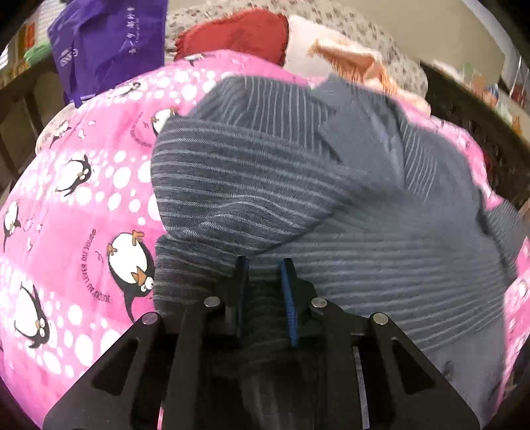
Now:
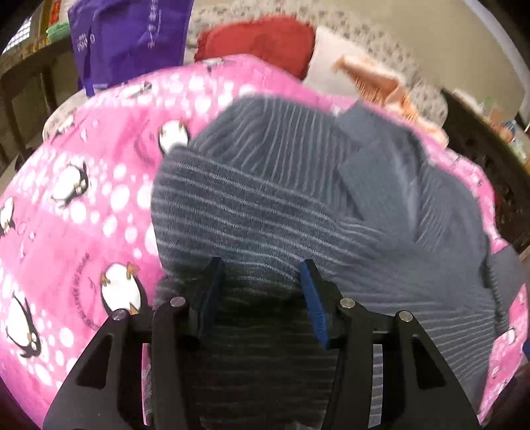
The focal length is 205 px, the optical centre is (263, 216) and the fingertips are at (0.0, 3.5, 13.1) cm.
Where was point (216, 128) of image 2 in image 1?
[204, 106]
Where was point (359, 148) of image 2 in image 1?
[336, 111]
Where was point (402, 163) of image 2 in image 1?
[380, 123]
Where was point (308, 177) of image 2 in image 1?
[292, 138]
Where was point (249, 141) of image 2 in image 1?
[234, 110]
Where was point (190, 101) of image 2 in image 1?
[178, 91]
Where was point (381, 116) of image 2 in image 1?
[354, 86]
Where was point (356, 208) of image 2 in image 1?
[340, 161]
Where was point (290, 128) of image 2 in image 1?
[267, 100]
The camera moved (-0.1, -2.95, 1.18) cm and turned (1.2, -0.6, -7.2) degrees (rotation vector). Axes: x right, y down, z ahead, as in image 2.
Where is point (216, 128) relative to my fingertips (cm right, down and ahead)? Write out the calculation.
Same point in image 1: (204, 106)
Lens distortion: too large to triangulate
Depth ≈ 13.7 cm
Right of the camera ≈ -3.4 cm
Down from the camera ≈ -6.4 cm
From the fingertips = (right, down, depth) - fingertips = (-3.4, -6.4, 13.7) - (0.0, 3.5, 13.1) = (-3.4, -9.9, 0.6) cm
Between the fingers? no
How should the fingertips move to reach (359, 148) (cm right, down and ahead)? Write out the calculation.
Same point in image 1: (336, 111)
Lens distortion: too large to triangulate
Depth ≈ 17.3 cm
Right of the camera ≈ 9.3 cm
Down from the camera ≈ -6.6 cm
From the fingertips = (right, down, depth) - fingertips = (9.3, -6.6, 17.3) - (0.0, 3.5, 13.1) = (9.3, -10.1, 4.2) cm
Between the fingers? no
